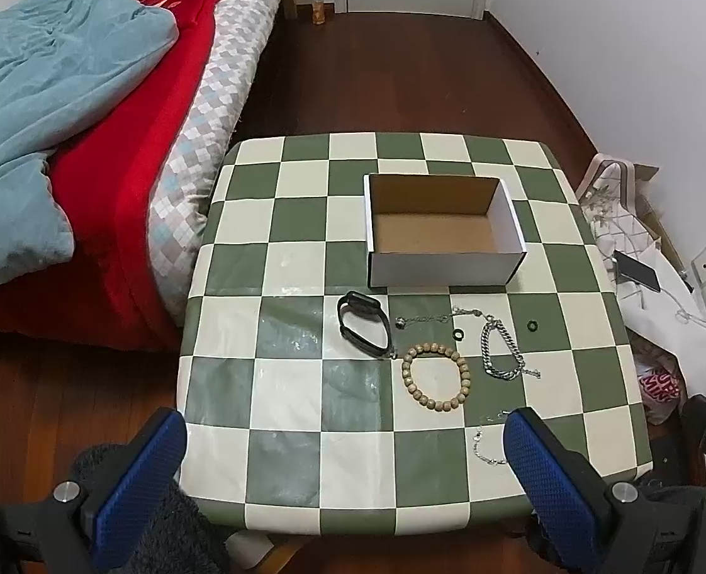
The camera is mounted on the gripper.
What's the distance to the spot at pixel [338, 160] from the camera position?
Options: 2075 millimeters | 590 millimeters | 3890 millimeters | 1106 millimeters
590 millimeters
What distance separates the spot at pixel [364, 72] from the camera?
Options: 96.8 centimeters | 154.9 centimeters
154.9 centimeters
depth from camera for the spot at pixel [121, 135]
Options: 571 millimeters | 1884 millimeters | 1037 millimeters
571 millimeters
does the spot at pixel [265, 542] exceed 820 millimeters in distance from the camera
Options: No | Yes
No
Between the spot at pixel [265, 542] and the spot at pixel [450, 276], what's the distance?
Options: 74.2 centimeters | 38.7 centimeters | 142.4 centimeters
38.7 centimeters
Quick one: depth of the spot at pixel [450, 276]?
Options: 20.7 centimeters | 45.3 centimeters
45.3 centimeters
